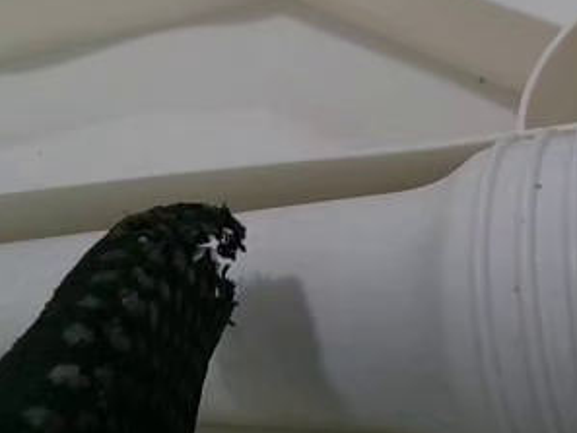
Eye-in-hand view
Question: Which sits further from the lens, the surface at (121, 323) or the surface at (391, 212)?
[a] the surface at (391, 212)
[b] the surface at (121, 323)
Answer: a

Question: Which sits further from the lens, the surface at (35, 243) or the surface at (576, 375)?
[a] the surface at (35, 243)
[b] the surface at (576, 375)
Answer: a

Question: 20 cm — is the surface at (395, 232) closer than that to the camera?
[a] No
[b] Yes
Answer: b

